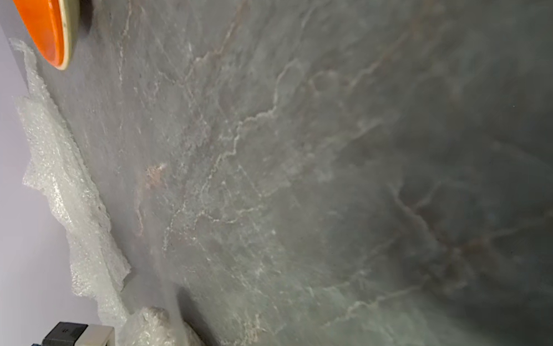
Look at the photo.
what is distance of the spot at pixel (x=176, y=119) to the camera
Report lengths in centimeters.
14.6
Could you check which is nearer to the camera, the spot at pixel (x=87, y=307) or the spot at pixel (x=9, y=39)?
spot at pixel (x=9, y=39)
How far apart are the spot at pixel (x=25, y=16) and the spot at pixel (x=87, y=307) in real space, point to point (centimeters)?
61.6
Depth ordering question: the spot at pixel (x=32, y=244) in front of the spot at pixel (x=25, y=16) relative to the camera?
No
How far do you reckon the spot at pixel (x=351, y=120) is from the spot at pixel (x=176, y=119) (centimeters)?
8.5
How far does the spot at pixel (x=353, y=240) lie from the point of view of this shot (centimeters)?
9.4
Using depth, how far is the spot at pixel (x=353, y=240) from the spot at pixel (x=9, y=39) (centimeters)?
67.6
